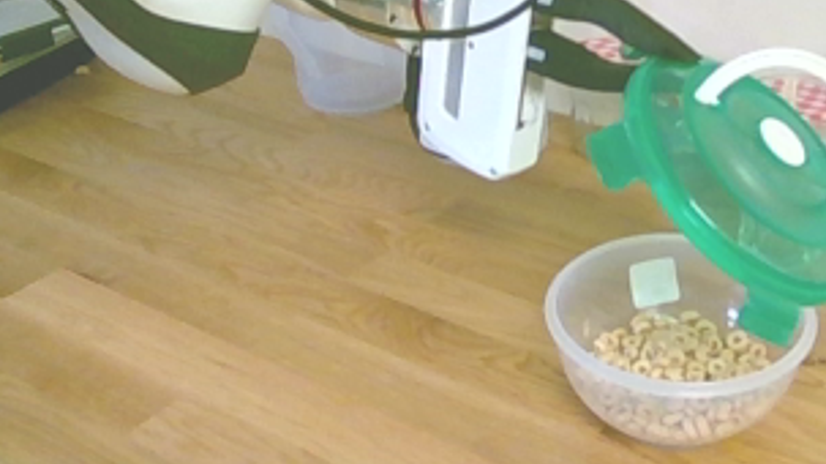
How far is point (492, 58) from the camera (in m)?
0.620
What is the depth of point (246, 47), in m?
0.611
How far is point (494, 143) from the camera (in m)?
0.637
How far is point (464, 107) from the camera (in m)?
0.643
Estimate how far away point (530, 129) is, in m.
0.649
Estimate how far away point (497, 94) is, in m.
0.625
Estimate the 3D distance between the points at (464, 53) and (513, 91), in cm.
3.9
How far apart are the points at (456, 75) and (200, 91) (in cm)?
14.7
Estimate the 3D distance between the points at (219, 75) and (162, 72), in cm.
3.1
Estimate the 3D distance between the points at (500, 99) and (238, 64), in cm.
15.0
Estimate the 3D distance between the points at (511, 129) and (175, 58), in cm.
19.0
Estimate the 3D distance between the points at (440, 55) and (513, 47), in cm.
5.6
